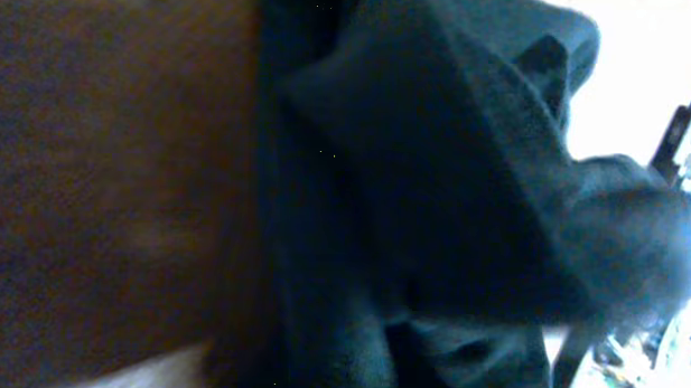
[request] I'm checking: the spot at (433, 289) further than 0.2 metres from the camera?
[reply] No.
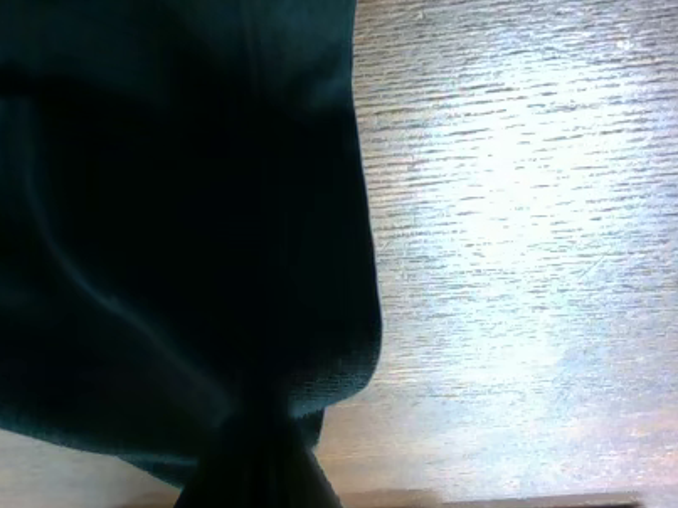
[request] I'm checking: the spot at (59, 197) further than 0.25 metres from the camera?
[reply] No.
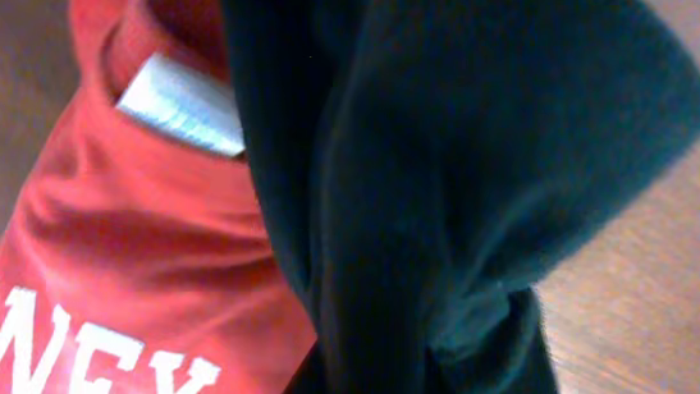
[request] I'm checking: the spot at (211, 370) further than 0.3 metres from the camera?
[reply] No.
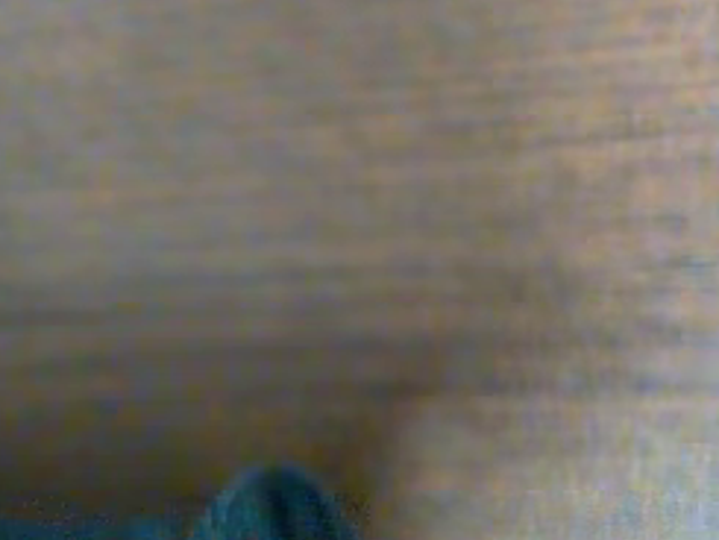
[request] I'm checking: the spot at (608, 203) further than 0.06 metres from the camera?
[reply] Yes.
